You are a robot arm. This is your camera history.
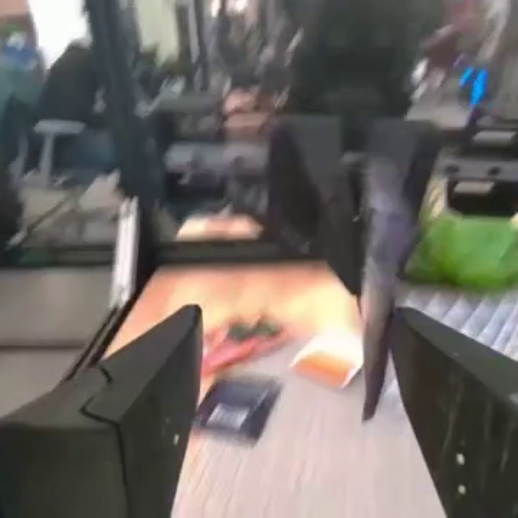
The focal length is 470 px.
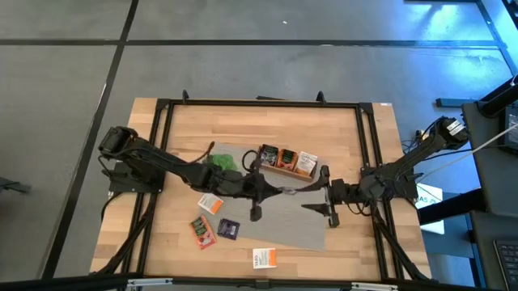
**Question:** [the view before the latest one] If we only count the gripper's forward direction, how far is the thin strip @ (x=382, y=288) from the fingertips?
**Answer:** about 5.0 cm

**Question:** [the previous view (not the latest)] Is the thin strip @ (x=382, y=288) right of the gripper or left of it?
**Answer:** right

